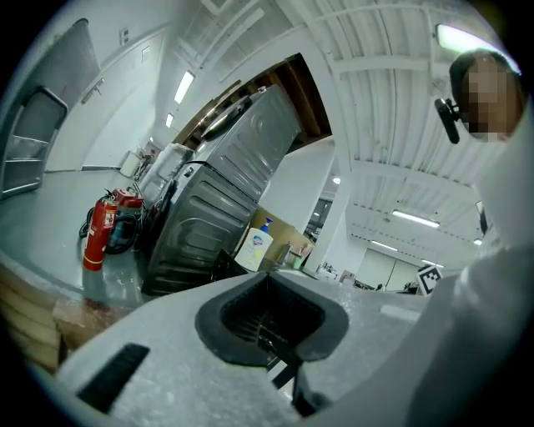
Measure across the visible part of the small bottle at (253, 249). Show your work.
Physical size ≈ 18.8 cm
Endpoints: (244, 267), (267, 222)
Size in pixels = √((267 - 244)² + (267 - 222)²) = 51 px
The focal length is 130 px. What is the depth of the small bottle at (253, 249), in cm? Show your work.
Depth = focal length · physical size / size in pixels = 130 · 18.8 / 51 = 47.9 cm
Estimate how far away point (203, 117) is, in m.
1.822
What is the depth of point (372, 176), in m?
2.134
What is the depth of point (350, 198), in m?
3.369
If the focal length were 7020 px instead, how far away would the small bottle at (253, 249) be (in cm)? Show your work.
Depth = focal length · physical size / size in pixels = 7020 · 18.8 / 51 = 2587.8 cm
